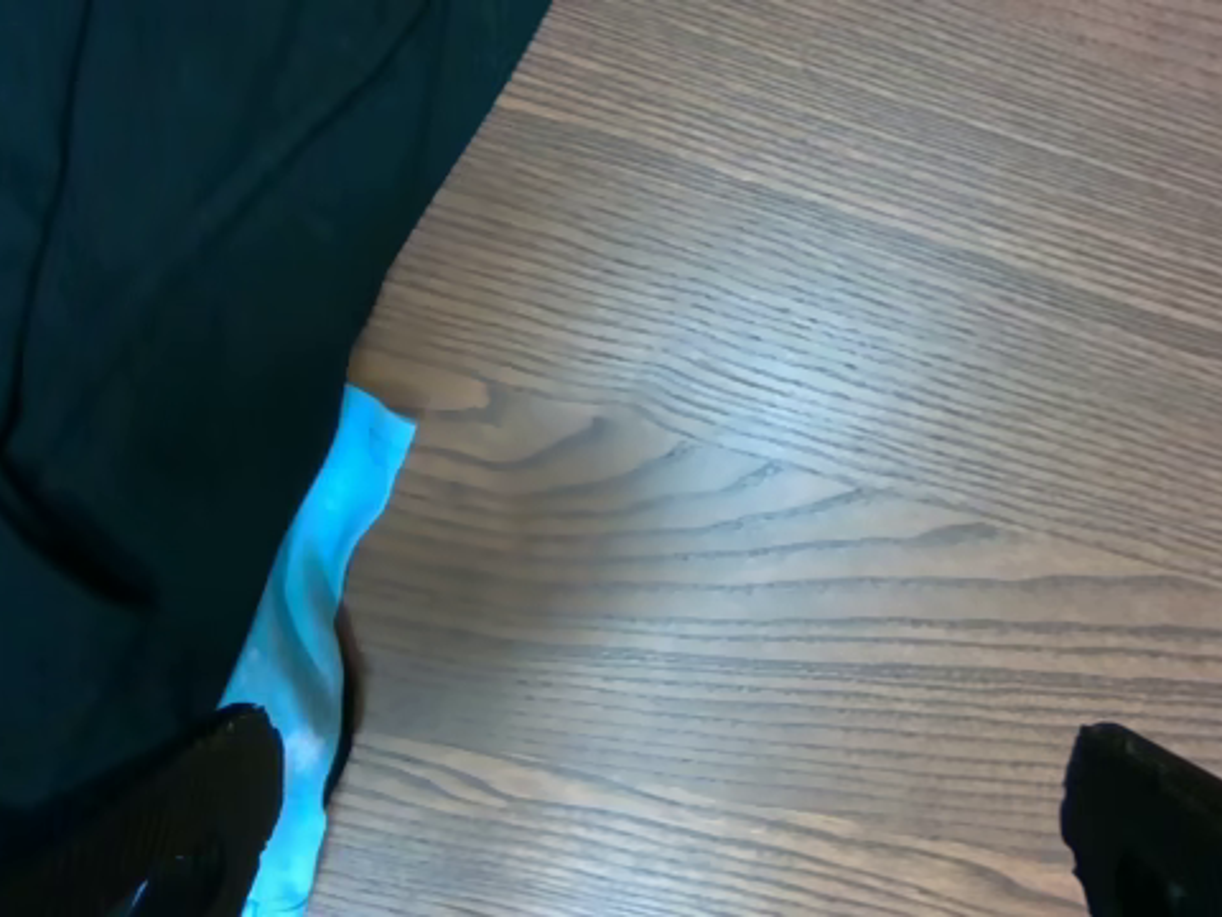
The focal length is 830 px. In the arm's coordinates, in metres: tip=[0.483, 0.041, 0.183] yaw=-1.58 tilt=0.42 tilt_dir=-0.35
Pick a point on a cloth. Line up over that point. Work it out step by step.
Cloth: at (156, 164)
Going straight down, the gripper lands at: (590, 527)
Gap right in the image ≈ -0.126 m
Gap up in the image ≈ 0.109 m
Image right, in the arm's axes = (cos(yaw), sin(yaw)) = (cos(-1.58), sin(-1.58)) = (-0.009, -1.000)
Image up, in the arm's axes = (-sin(yaw), cos(yaw)) = (1.000, -0.009)
Move = gap right × image right + gap up × image up = -0.126 × (-0.009, -1.000) + 0.109 × (1.000, -0.009) = (0.110, 0.125) m
New position = tip + move = (0.483, 0.041) + (0.110, 0.125) = (0.593, 0.166) m
Distance to move = √(0.110² + 0.125²) = 0.167 m
Lined up already (within 0.02 m)? 0.167 ≥ 0.02, so no
